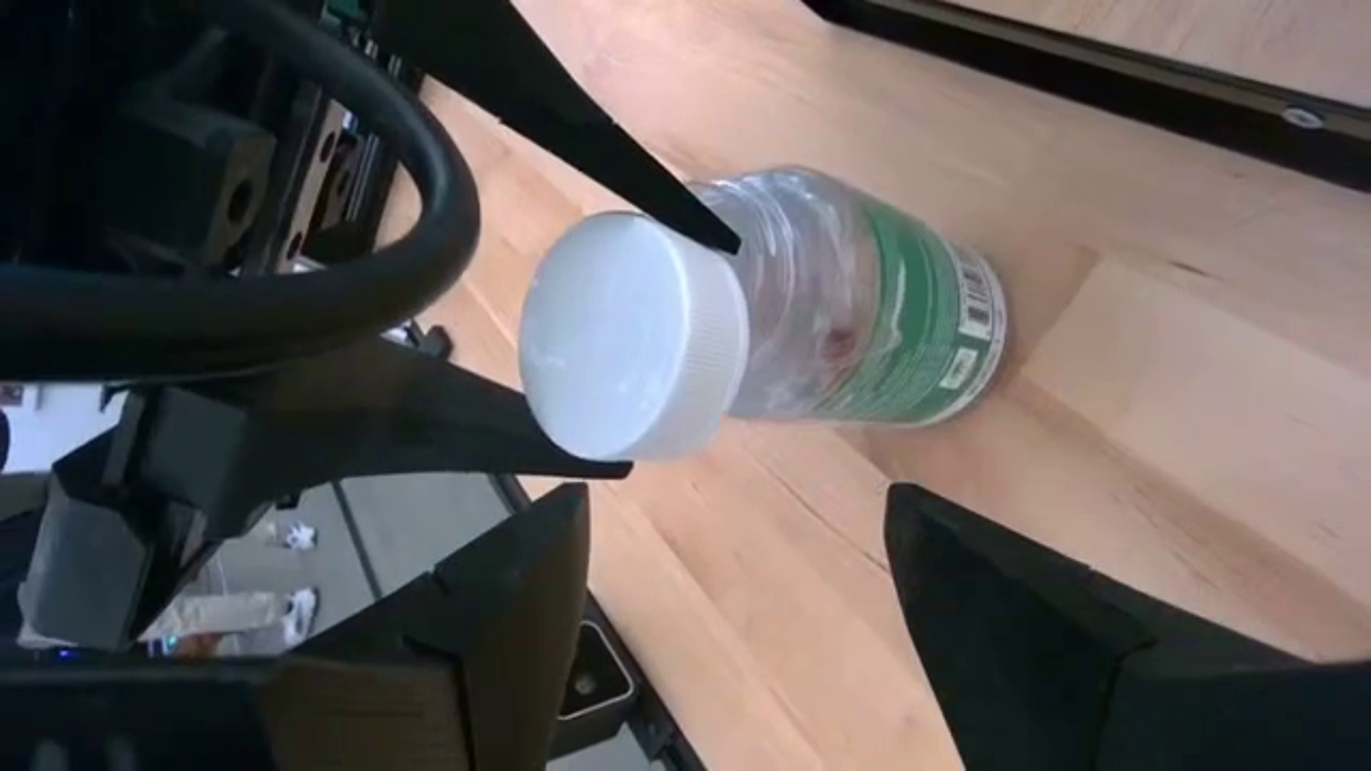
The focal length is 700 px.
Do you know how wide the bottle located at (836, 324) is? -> Somewhere near 5.5 centimetres.
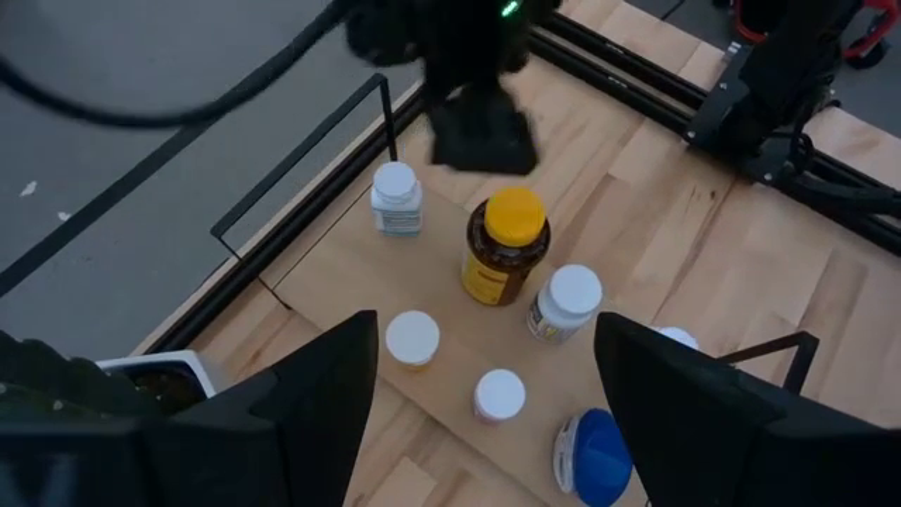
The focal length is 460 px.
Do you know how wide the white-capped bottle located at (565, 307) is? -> Somewhere near 4.7 centimetres.
